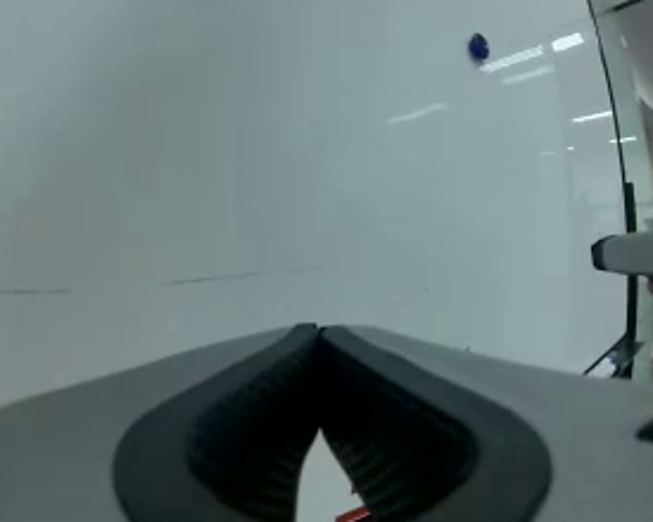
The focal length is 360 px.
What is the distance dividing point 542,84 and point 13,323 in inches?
23.80

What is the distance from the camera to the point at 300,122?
0.23m

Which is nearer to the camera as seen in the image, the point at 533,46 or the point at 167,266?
the point at 167,266

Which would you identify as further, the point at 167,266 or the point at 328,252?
the point at 328,252

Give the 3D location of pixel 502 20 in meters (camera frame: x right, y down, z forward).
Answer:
(0.234, -0.296, 0.366)

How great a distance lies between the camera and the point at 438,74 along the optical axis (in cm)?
30.3

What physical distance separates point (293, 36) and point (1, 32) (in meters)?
0.19

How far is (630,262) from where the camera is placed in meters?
0.20

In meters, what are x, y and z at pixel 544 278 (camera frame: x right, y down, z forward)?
(0.274, 0.034, 0.429)

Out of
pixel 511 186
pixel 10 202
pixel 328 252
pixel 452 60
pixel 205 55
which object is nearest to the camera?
pixel 10 202

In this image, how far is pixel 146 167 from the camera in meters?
0.18

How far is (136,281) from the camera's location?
0.623ft

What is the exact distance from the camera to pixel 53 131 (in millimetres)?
155

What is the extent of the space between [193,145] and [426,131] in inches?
7.92

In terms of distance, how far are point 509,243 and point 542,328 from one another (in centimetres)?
14.1

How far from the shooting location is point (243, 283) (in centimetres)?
22.3

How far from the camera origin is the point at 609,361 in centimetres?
59.3

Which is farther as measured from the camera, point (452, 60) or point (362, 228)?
point (452, 60)

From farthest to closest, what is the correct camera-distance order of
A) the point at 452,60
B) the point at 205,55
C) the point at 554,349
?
the point at 554,349 > the point at 452,60 > the point at 205,55

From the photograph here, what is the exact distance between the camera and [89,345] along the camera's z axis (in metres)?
0.18

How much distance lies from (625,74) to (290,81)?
95.16 inches

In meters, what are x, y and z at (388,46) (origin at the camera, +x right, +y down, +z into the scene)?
(0.055, -0.181, 0.267)

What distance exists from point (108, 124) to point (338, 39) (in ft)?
0.59
